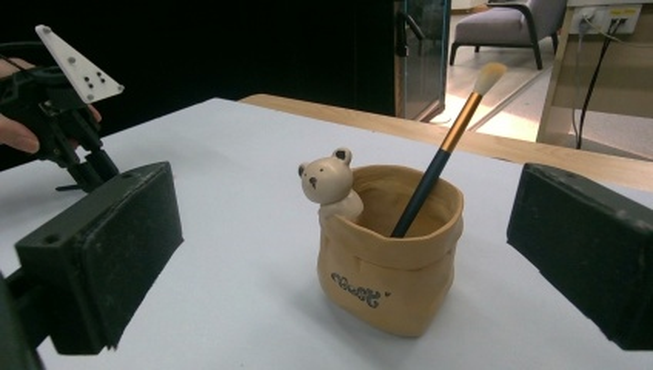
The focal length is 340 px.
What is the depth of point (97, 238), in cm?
6.0
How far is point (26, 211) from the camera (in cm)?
37.8
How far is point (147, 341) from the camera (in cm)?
21.3
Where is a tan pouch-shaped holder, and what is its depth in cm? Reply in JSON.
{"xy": [391, 265], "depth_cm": 16.4}
